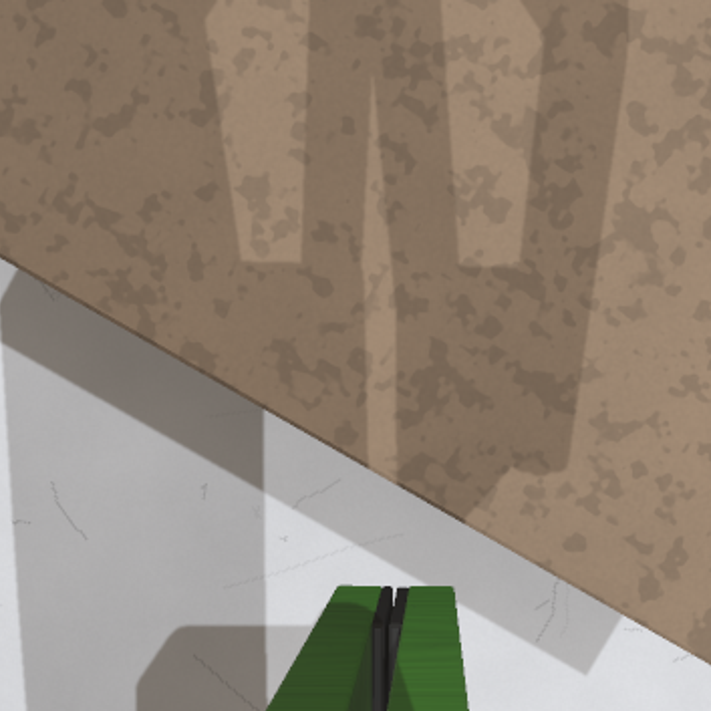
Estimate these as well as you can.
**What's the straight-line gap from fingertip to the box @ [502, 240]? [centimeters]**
7.0 cm

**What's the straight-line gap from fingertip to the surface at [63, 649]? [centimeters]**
9.3 cm

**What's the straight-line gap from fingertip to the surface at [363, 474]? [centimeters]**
5.2 cm

